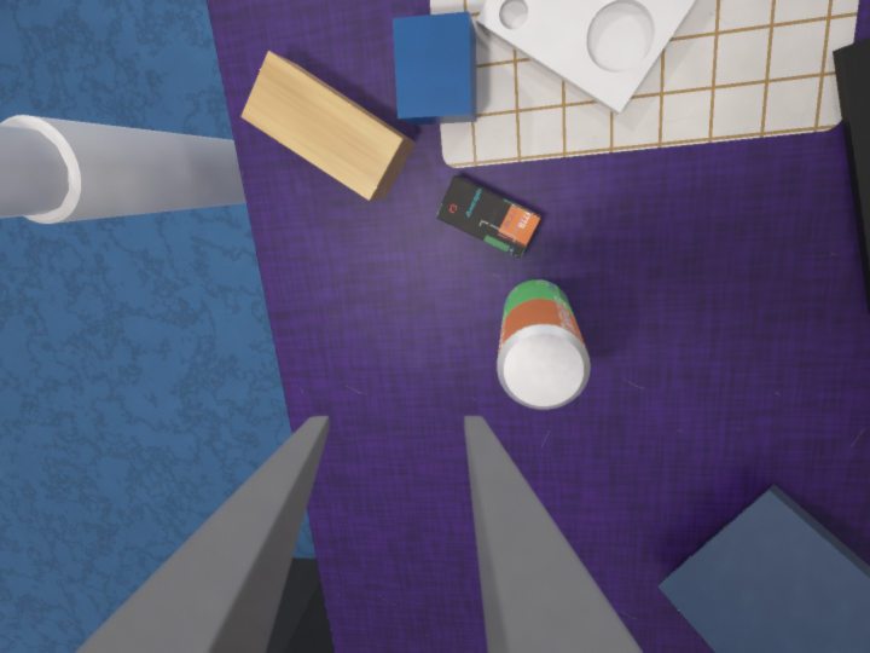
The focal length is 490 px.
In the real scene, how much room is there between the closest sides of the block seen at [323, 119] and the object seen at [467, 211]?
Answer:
4.1 centimeters
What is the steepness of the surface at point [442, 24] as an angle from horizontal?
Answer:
0°
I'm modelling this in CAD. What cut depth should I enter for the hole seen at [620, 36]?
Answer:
0.9 centimeters
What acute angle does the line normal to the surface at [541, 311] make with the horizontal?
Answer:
0°
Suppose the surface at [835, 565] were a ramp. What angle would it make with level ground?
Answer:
38°
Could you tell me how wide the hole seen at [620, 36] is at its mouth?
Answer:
4.4 centimeters
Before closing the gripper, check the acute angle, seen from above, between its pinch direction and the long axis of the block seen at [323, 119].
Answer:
32°
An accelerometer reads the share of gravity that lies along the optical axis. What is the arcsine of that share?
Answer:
70°
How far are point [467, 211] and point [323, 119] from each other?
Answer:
12.1 centimeters
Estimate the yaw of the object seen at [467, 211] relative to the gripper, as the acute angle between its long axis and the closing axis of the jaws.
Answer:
24°
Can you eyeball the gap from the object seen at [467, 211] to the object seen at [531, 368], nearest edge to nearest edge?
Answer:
2.2 centimeters
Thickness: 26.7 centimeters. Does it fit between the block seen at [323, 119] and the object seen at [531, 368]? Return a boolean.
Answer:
False
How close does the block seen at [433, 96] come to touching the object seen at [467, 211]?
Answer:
3.8 centimeters
